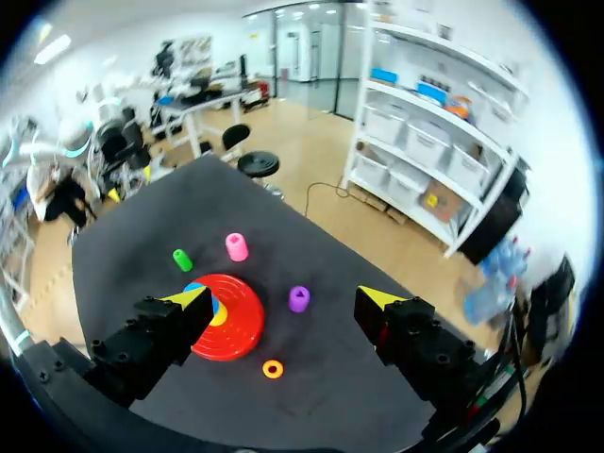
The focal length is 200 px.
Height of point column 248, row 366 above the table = 0 mm
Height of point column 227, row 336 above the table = 22 mm
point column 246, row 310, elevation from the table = 22 mm
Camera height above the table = 372 mm
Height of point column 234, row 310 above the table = 22 mm
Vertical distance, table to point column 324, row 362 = 0 mm
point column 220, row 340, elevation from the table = 22 mm
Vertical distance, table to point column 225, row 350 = 21 mm
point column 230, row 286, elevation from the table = 21 mm
